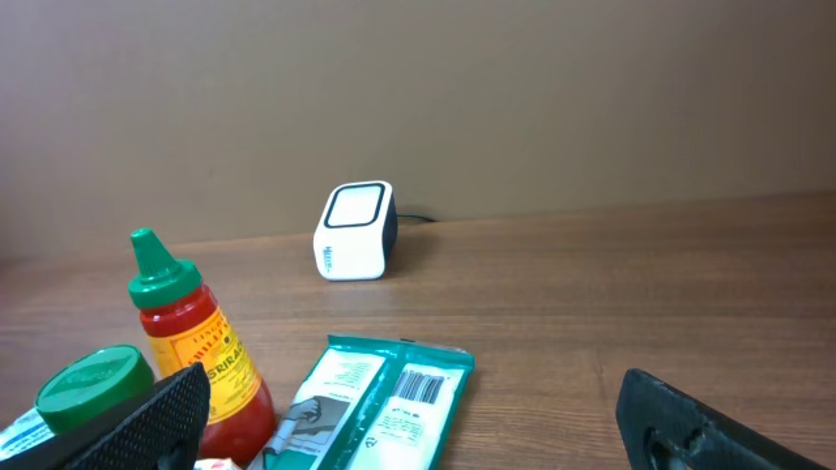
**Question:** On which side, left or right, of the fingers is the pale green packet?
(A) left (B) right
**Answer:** A

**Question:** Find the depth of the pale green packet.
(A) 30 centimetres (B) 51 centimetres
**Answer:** A

